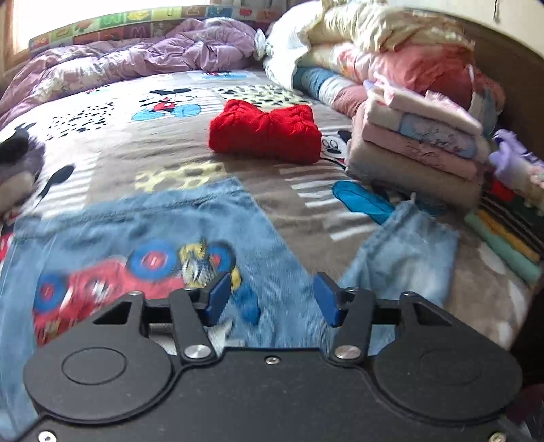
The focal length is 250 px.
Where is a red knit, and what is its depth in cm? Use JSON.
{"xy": [288, 134], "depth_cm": 40.6}
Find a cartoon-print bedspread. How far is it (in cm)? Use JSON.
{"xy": [136, 135], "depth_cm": 46.2}
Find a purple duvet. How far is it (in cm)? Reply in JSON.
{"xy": [212, 45], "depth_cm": 110.3}
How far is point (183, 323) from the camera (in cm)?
7.5
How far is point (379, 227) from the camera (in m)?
0.33
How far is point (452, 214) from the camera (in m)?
0.37
